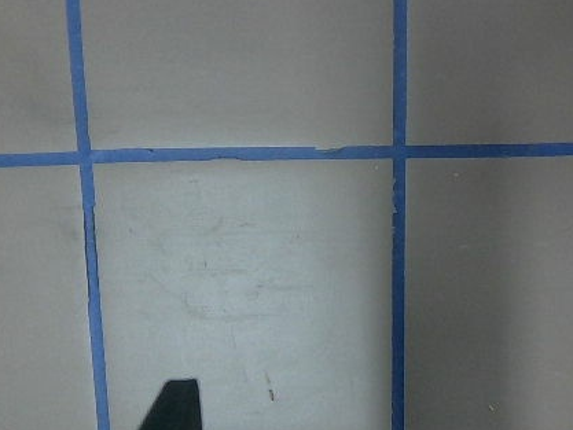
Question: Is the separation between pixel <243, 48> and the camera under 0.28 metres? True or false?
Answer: false

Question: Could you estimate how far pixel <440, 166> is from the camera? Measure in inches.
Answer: roughly 19.0 inches

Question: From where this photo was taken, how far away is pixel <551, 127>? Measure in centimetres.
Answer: roughly 47.0 centimetres

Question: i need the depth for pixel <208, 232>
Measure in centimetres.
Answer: roughly 50.5 centimetres

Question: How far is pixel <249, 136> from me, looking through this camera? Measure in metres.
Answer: roughly 0.492 metres

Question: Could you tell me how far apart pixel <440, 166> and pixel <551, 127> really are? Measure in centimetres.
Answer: roughly 8.8 centimetres

